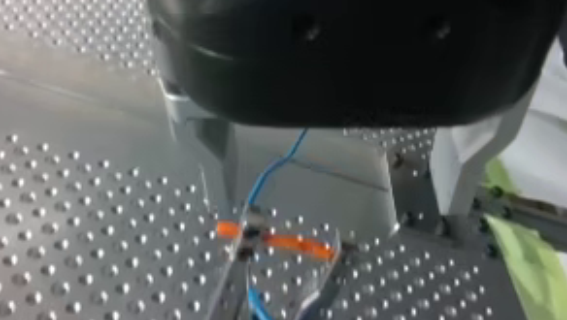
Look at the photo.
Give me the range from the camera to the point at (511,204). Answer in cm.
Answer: I'd say 53.5 centimeters.
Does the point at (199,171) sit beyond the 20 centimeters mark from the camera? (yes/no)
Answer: yes
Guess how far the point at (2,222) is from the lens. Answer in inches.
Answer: Its depth is about 13.3 inches.
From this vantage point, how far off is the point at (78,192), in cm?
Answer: It's 37.4 centimeters away.
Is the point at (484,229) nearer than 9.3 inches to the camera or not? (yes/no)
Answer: no
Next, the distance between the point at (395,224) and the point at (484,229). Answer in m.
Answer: 0.088 meters
